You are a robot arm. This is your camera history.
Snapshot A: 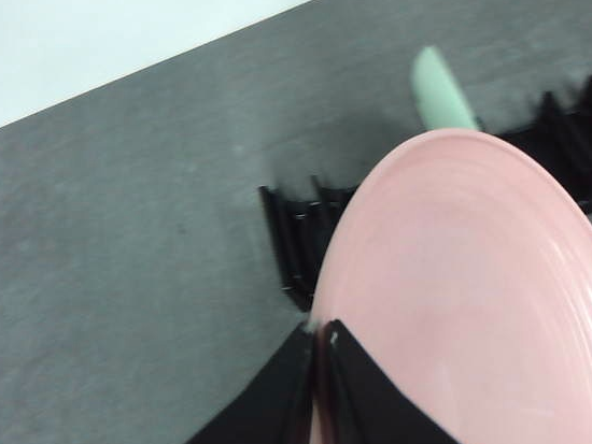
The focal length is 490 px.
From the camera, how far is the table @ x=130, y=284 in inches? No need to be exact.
23 in
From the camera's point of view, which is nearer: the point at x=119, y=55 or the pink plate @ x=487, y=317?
the pink plate @ x=487, y=317
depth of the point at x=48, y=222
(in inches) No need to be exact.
26 in
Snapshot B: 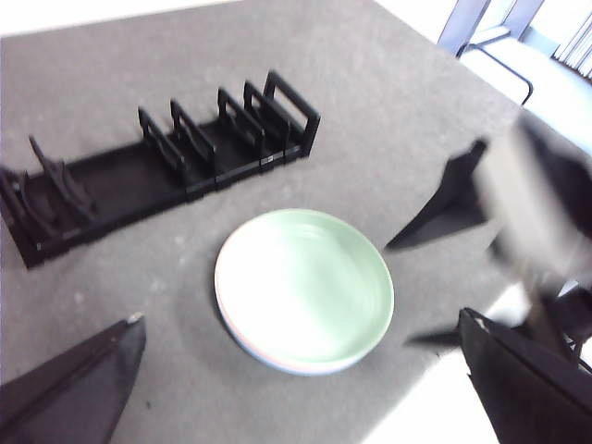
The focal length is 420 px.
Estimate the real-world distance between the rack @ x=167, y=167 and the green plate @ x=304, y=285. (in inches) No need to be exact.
10 in
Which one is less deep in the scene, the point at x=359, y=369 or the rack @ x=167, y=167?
the point at x=359, y=369
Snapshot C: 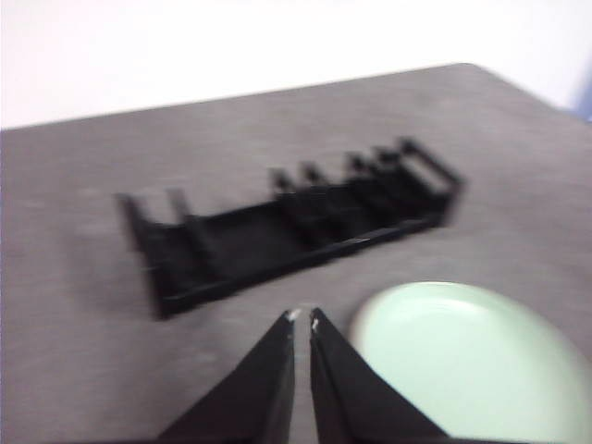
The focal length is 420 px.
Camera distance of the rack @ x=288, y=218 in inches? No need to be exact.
22 in
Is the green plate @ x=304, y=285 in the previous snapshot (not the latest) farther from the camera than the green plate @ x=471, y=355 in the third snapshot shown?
yes
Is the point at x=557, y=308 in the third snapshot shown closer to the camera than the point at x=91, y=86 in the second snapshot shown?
yes
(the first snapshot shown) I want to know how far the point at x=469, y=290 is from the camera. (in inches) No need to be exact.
6 in
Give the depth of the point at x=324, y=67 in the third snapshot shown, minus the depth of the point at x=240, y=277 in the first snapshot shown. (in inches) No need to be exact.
13 in
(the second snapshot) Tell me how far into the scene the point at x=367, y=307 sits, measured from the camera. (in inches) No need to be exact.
20 in
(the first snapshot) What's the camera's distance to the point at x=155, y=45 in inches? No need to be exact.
28 in
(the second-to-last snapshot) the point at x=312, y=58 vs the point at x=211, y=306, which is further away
the point at x=312, y=58
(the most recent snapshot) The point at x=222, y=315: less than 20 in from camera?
yes
